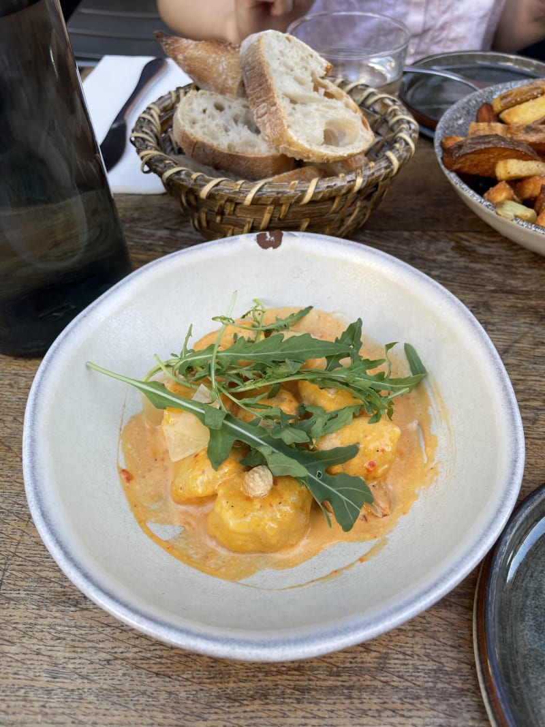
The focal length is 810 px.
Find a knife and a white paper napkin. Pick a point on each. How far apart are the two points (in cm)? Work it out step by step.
Knife: pixel (119, 122), depth ~ 61.2 cm
White paper napkin: pixel (110, 103), depth ~ 64.9 cm
Difference in the image plane ~ 3.0 cm
Depth difference = 64.9 - 61.2 = 3.7 cm
Total distance = sqrt(difference in the image plane**2 + depth difference**2) = sqrt(3.0**2 + 3.7**2) = 4.8 cm
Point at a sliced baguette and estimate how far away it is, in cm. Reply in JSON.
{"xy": [300, 100], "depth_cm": 54.4}
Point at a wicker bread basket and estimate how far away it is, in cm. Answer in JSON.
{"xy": [283, 197], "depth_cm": 47.4}
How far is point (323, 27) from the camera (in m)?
0.674
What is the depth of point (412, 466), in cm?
41.5
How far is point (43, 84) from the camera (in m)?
0.406
